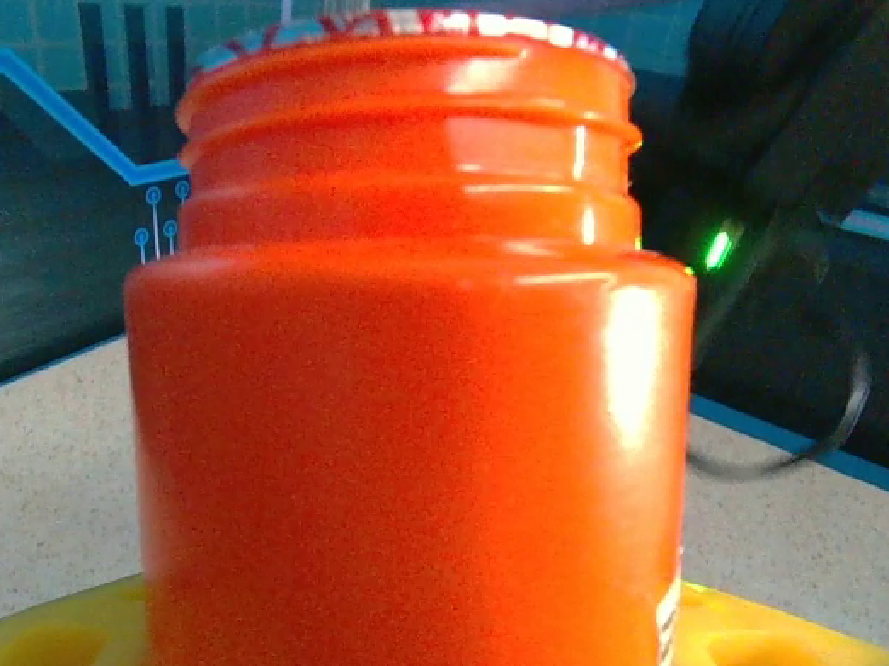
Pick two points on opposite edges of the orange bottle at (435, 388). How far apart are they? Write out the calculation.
True size ≈ 4.5 cm
Edges: (133, 388), (688, 388)
Apparent size = 688 − 133 = 555 px
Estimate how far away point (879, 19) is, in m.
0.153
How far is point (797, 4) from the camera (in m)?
0.163
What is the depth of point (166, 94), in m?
0.632
